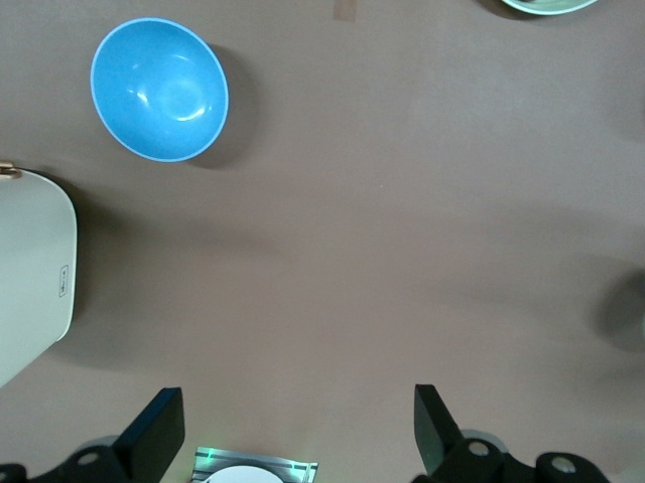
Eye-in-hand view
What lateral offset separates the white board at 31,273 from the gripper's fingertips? Around 29.5 cm to the left.
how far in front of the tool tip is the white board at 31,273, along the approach Roughly 23.9 cm ahead of the tips.
